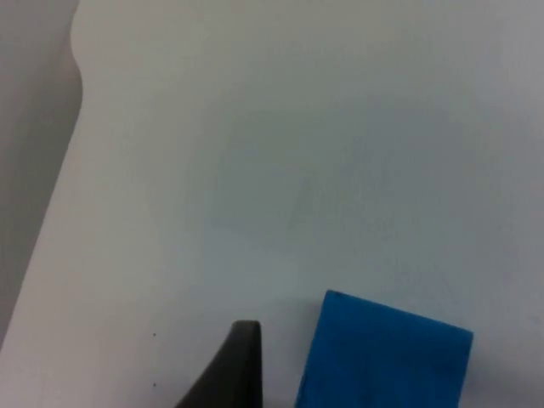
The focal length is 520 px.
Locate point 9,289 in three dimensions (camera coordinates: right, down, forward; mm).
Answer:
(-156, 45, 310)

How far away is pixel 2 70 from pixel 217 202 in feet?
0.502

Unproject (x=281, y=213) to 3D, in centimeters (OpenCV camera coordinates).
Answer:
(0.3, 0.0, 25.3)

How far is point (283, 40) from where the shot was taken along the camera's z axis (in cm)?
28.0

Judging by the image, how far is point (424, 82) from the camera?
0.810ft

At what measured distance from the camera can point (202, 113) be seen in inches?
11.19

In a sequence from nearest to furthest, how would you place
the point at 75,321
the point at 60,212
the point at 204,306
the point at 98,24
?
the point at 204,306, the point at 75,321, the point at 60,212, the point at 98,24

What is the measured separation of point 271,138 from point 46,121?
0.162 meters

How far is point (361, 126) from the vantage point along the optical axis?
0.824ft

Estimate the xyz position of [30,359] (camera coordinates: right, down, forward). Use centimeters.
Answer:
(-13.0, 7.7, 27.9)

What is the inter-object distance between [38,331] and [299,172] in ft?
0.537

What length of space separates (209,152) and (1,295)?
156 mm

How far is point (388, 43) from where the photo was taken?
25.8cm

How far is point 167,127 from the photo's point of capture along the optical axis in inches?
11.39

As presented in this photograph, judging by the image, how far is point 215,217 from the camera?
0.264 m

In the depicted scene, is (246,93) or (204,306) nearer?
(204,306)

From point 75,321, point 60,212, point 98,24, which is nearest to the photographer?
point 75,321

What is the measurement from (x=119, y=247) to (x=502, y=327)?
0.189 meters

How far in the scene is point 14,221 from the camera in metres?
0.325

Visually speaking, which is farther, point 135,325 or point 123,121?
point 123,121

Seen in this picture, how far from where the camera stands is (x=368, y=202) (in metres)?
0.240

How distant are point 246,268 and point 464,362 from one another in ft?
0.379
